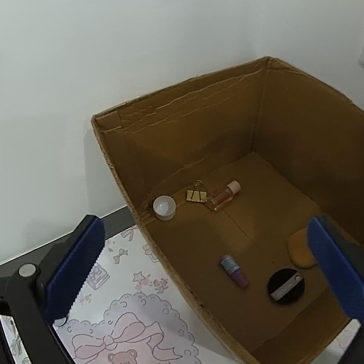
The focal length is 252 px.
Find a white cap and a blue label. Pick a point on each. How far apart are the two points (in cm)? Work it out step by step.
White cap: pixel (164, 206), depth ~ 38.2 cm
Blue label: pixel (233, 267), depth ~ 32.4 cm
Difference in the image plane ~ 12.9 cm
Depth difference = 38.2 - 32.4 = 5.8 cm
Straight-line distance = sqrt(difference in the image plane**2 + depth difference**2) = sqrt(12.9**2 + 5.8**2) = 14.1 cm
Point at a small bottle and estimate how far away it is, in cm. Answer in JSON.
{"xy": [223, 194], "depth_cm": 40.5}
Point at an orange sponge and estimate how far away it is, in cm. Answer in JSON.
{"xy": [300, 246], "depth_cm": 34.2}
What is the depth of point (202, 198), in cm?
41.5
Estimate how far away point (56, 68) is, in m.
0.22
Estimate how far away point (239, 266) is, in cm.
33.9
